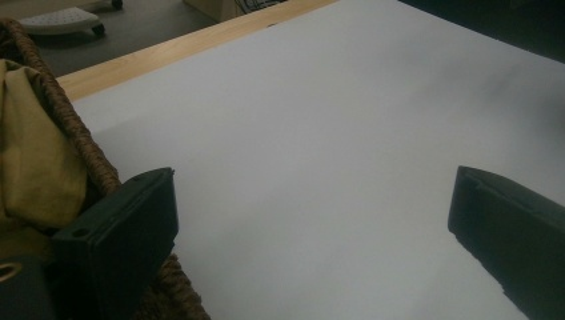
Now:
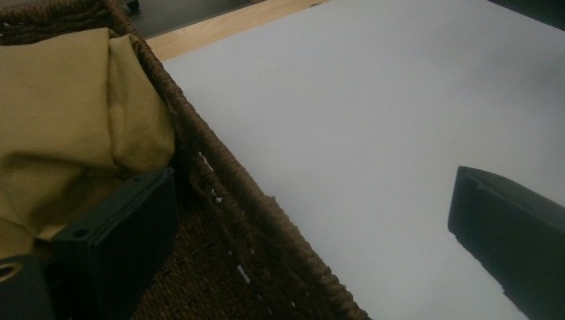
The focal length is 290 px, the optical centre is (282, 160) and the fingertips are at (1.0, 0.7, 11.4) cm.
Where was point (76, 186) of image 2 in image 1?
out of view
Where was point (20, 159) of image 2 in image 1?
out of view
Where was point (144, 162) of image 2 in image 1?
[48, 211]
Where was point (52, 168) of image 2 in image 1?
out of view
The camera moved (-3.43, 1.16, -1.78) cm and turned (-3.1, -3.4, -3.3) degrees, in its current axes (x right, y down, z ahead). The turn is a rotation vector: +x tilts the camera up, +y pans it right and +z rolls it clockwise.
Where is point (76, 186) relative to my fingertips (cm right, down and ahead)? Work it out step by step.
Match in image 1: out of view, so can't triangulate
Estimated depth ≈ 18.6 cm
Right of the camera ≈ -13.4 cm
Down from the camera ≈ 1.7 cm
From the fingertips = (right, down, depth) - fingertips = (-13.4, 1.7, 18.6) - (1.0, 0.7, 11.4) = (-14.4, 1.0, 7.2) cm
Between the fingers? no
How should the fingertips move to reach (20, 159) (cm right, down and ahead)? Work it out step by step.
Match in image 1: out of view, so can't triangulate
Estimated depth ≈ 16.3 cm
Right of the camera ≈ -14.9 cm
Down from the camera ≈ 0.0 cm
From the fingertips = (right, down, depth) - fingertips = (-14.9, 0.0, 16.3) - (1.0, 0.7, 11.4) = (-15.9, -0.7, 4.9) cm
Between the fingers? no
